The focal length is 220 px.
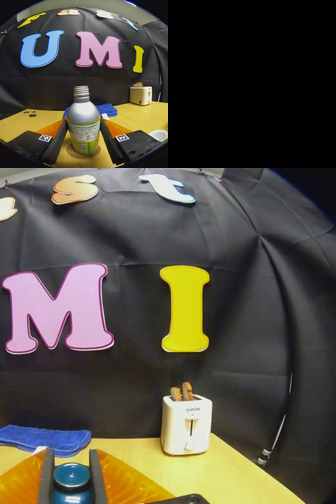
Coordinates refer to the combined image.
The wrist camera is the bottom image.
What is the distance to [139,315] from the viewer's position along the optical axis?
678mm

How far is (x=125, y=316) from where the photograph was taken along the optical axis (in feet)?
2.199

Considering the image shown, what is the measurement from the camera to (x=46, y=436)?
0.551m

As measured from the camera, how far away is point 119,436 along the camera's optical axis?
66.3cm

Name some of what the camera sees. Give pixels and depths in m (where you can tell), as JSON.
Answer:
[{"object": "wooden table", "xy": [227, 491]}, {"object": "folded blue towel", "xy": [36, 440], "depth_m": 0.511}, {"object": "dark blue teacup lid", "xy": [71, 491], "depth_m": 0.072}, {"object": "white toaster", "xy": [187, 422], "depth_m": 0.503}]

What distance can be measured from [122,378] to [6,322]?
1.570ft

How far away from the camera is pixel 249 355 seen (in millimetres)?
695

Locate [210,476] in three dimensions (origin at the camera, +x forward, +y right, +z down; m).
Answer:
(0.381, 0.143, 0.336)

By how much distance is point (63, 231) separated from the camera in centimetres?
68.3

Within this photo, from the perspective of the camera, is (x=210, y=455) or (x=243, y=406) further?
(x=243, y=406)

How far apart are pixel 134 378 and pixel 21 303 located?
1.638 ft

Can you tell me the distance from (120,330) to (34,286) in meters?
0.362

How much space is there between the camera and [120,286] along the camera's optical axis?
678mm

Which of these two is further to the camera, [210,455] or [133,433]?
[133,433]

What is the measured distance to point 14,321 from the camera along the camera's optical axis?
591 millimetres

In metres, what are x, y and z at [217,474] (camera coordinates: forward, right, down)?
(0.387, 0.161, 0.334)

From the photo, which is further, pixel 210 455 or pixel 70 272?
pixel 70 272

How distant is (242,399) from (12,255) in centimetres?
105.4
